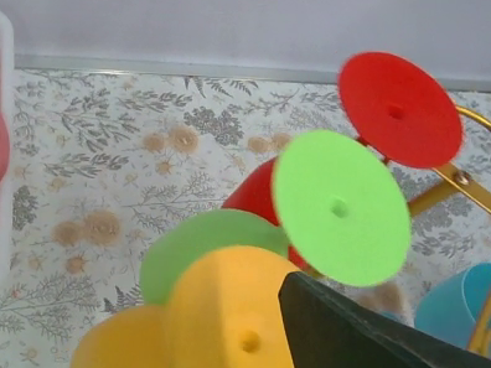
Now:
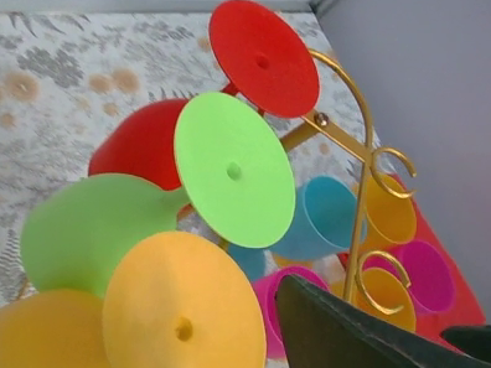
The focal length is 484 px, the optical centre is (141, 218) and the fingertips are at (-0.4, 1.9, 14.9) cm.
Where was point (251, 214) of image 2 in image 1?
[352, 254]
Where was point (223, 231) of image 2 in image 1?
[316, 263]
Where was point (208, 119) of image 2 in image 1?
[317, 155]
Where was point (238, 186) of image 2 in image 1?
[342, 224]
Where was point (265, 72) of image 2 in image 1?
[398, 122]
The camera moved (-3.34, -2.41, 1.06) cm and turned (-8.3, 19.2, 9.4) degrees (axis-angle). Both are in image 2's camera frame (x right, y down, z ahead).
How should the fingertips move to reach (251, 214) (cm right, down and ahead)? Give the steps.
In image 1: (352, 254)
Lens distortion: small
Without the rotation = (352, 254) rotated by (8.3, -19.2, -9.4) degrees = (176, 164)
Disparity in x = 176 − 251 = -75 px
Pixels from centre = 176 − 141 = 35 px
Depth = (focal length × move right − pixels from centre × move ahead) / disparity = (484 × (-3.34) − 35 × 1.06) / (-75) = (-1616.56 − 37.1) / (-75) = -1653.66 / (-75) = 22.0 cm
Right of the camera = (x − centre x) × depth / focal length = (251 − 141) × 22.0 / 484 = 5.0 cm
Down from the camera = (y − centre y) × depth / focal length = (214 − 218) × 22.0 / 484 = -0.2 cm
From the fingertips = (right, down, depth) − fingertips = (5.0, -0.2, 22.0) − (-0.4, 1.9, 14.9) = (5.4, -2.1, 7.1) cm
Between the fingers? no
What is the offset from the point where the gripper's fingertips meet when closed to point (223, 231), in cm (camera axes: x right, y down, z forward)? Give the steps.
In image 1: (316, 263)
Lens distortion: small
Without the rotation = (316, 263) rotated by (8.3, -19.2, -9.4) degrees = (146, 177)
Disparity in x = 146 − 223 = -77 px
Pixels from centre = 146 − 141 = 5 px
Depth = (focal length × move right − pixels from centre × move ahead) / disparity = (484 × (-3.34) − 5 × 1.06) / (-77) = (-1616.56 − 5.3) / (-77) = -1621.86 / (-77) = 21.1 cm
Right of the camera = (x − centre x) × depth / focal length = (223 − 141) × 21.1 / 484 = 3.6 cm
Down from the camera = (y − centre y) × depth / focal length = (231 − 218) × 21.1 / 484 = 0.6 cm
From the fingertips = (right, down, depth) − fingertips = (3.6, 0.6, 21.1) − (-0.4, 1.9, 14.9) = (4.0, -1.3, 6.2) cm
Between the fingers? no
